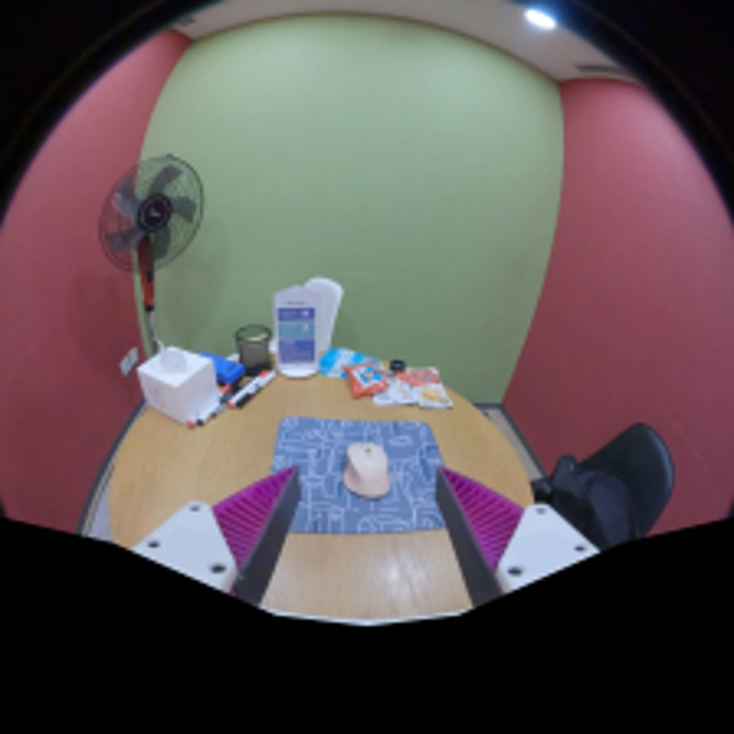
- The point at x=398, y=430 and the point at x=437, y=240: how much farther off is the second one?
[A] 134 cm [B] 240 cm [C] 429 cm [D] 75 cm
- [D]
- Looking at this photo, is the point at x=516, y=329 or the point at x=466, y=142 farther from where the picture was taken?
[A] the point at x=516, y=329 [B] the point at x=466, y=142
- [A]
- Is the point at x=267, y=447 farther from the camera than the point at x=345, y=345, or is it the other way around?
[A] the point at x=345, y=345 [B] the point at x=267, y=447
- [A]
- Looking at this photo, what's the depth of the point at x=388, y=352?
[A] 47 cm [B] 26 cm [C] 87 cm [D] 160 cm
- [D]
